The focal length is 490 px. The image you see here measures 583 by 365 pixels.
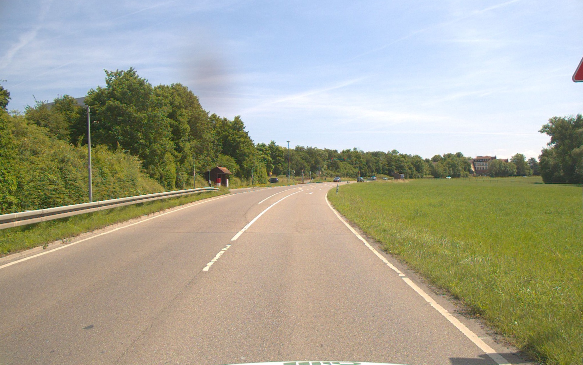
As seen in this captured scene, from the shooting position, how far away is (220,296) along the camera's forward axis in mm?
6618

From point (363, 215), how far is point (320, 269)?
11475mm

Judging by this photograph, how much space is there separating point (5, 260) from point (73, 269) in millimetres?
2067

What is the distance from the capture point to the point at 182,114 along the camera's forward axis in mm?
57345

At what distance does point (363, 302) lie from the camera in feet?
20.2

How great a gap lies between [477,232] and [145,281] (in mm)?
9387

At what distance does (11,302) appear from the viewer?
6.24 meters

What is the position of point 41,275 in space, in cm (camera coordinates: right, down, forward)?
(-418, 150, 803)

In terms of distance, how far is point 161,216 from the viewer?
65.9 feet

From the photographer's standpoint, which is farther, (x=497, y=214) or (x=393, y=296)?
(x=497, y=214)

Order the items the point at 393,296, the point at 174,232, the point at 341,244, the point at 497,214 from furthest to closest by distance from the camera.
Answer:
1. the point at 497,214
2. the point at 174,232
3. the point at 341,244
4. the point at 393,296

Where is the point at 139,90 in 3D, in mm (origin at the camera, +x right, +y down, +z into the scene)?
(-13111, -7050, 40939)

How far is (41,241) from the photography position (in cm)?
1116

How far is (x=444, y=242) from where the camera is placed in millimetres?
10709

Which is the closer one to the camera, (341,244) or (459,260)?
(459,260)

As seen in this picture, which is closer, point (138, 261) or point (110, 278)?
point (110, 278)

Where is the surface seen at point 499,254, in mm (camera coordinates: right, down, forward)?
(3649, 1285, 8826)

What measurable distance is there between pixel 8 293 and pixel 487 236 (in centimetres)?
1072

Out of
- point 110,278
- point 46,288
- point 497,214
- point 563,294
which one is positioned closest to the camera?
point 563,294

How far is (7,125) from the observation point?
61.7 feet

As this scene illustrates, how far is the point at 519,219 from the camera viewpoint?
56.7 feet

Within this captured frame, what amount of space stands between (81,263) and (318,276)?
441 cm

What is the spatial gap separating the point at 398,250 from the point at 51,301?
6.73 metres
